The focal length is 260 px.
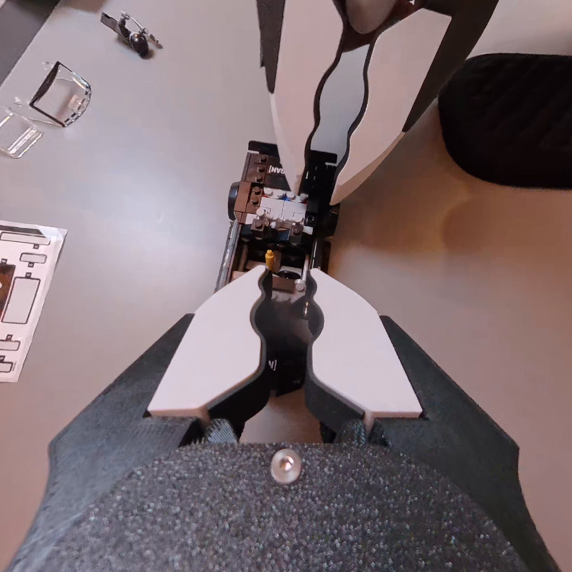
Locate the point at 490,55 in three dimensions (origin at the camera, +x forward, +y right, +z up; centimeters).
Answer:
(22.7, 18.2, 20.3)

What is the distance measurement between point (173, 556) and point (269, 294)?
0.319 feet

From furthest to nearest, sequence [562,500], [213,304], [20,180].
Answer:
[20,180]
[562,500]
[213,304]

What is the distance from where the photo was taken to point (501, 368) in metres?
0.175

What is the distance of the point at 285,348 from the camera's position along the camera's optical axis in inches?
5.92

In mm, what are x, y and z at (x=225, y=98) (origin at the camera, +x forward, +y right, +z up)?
(234, -53, 167)

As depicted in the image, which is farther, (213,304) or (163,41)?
(163,41)

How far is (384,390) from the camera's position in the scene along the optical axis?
6.7 centimetres

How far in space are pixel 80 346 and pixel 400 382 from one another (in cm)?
20.0

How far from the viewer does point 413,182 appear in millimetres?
214

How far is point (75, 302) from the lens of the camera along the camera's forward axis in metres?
0.183

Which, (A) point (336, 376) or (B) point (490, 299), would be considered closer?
(A) point (336, 376)

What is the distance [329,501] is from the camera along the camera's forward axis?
0.143 ft

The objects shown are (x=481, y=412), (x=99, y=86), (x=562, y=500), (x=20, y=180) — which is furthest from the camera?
(x=99, y=86)

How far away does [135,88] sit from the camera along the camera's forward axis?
23.4 centimetres

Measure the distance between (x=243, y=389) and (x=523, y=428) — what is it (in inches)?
8.12

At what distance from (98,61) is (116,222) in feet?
0.549

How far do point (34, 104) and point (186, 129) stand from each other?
116mm

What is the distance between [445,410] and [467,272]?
17.0cm

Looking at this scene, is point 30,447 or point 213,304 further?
point 30,447

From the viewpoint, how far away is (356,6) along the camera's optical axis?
0.403 feet

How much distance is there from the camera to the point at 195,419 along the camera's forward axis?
0.200 ft

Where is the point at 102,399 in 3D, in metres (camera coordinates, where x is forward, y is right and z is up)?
(0.064, -0.045, -0.028)
